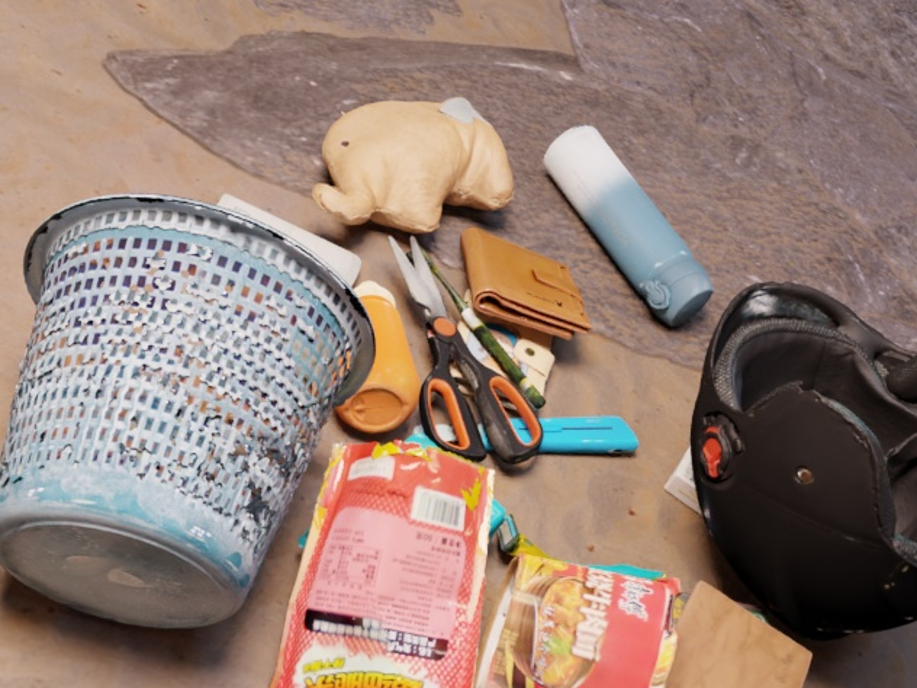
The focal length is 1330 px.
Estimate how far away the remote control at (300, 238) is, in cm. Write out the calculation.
Opposite edges: (225, 193), (358, 277)
Actual span across the view ≈ 12.8 cm
Span in the image = √((358 − 225)² + (277 − 193)²) = 157 px
Distance = focal length × actual span / span in the image = 1330 × 12.8 / 157 = 108.4 cm
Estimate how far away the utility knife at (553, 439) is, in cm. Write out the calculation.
Opposite edges: (408, 435), (636, 435)
Actual span across the view ≈ 18.2 cm
Span in the image = 636 − 408 = 228 px
Distance = focal length × actual span / span in the image = 1330 × 18.2 / 228 = 106.2 cm
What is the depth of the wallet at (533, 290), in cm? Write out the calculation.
Opposite edges: (465, 270), (590, 325)
Actual span across the view ≈ 11.8 cm
Span in the image = √((590 − 465)² + (325 − 270)²) = 137 px
Distance = focal length × actual span / span in the image = 1330 × 11.8 / 137 = 114.6 cm
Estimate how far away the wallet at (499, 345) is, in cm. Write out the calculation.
Opposite edges: (454, 297), (544, 396)
Actual span across the view ≈ 11.2 cm
Span in the image = √((544 − 454)² + (396 − 297)²) = 134 px
Distance = focal length × actual span / span in the image = 1330 × 11.2 / 134 = 111.2 cm
